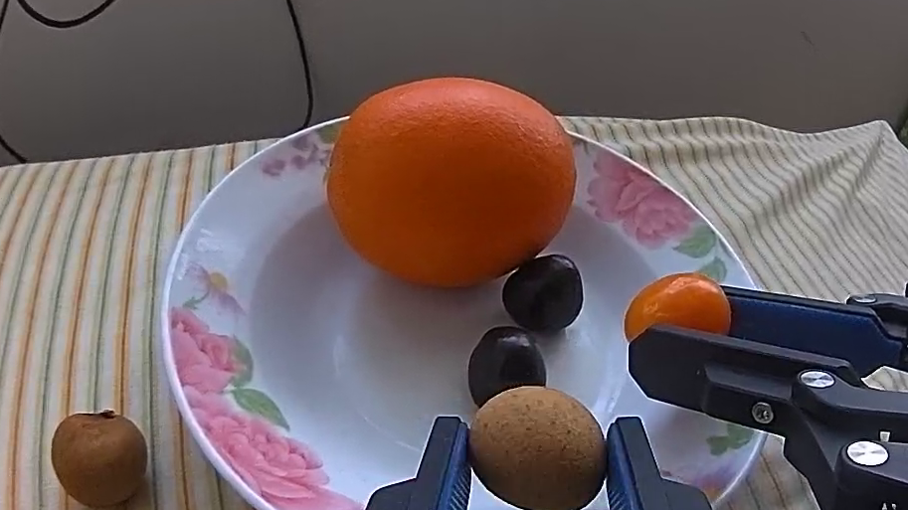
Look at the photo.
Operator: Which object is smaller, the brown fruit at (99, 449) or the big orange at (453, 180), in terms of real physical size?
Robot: brown fruit
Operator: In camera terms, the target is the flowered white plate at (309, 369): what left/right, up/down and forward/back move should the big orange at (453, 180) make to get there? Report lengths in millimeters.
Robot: left 40, then down 51, then back 1
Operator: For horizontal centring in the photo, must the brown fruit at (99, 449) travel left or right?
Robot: right
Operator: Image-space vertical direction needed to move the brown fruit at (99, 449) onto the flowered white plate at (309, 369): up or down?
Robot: up
